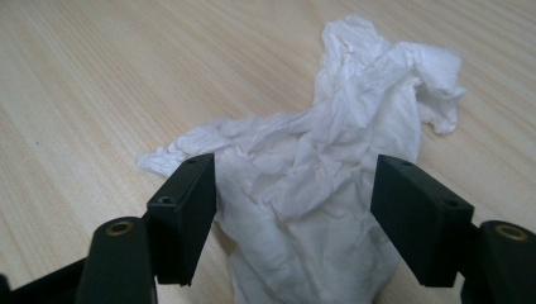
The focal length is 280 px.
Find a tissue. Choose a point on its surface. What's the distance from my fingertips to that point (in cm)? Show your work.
Where the fingertips would meet: pixel (289, 168), depth ≈ 11.2 cm
Tissue: pixel (316, 171), depth ≈ 10.9 cm
Forward = object depth - fingertip depth = 10.9 - 11.2 = -0.3 cm
Right of the fingertips ≈ 1.1 cm
Down from the fingertips ≈ 0.1 cm
Straight-line distance = √(forward² + right² + down²) = √((-0.3)² + 1.1² + 0.1²) = 1.1 cm
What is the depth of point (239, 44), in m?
0.137
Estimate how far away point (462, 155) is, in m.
0.111
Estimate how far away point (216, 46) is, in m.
0.137
